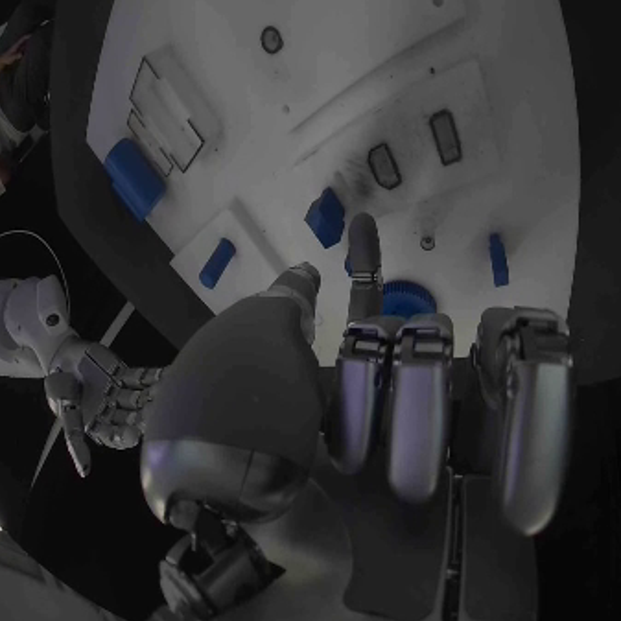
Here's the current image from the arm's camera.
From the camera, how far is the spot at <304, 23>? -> About 3.5 inches.
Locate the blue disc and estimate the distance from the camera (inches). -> <408, 297>, 7.4 inches
